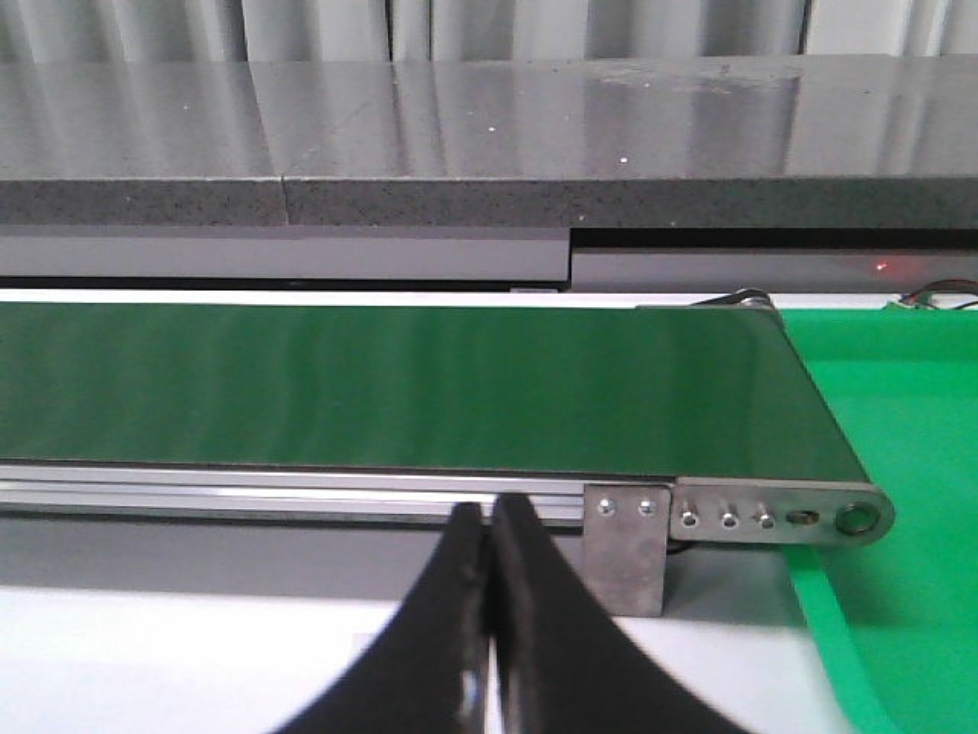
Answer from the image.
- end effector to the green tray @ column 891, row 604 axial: 0.153 m
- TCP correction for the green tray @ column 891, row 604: 0.165 m to the right, then 0.136 m down
